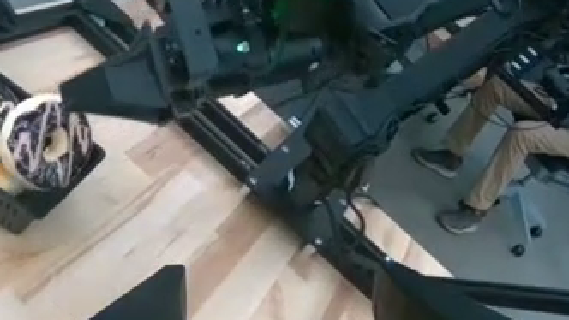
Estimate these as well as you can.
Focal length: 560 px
What distance separates the spot at (x=288, y=271) from the camera? Measure in metres.
=> about 0.644 meters
Along the viewing direction, how far away is the spot at (x=117, y=79)? Measure in metres.
=> about 0.391 meters
depth from camera for the spot at (x=35, y=305)
Measure in metres.
=> about 0.429 meters
Would you say the spot at (x=155, y=171) lies more than 0.31 meters from where the camera is? (Y/N)
=> Y
What's the depth to the spot at (x=437, y=211)? Measure in metres.
=> about 2.777 meters
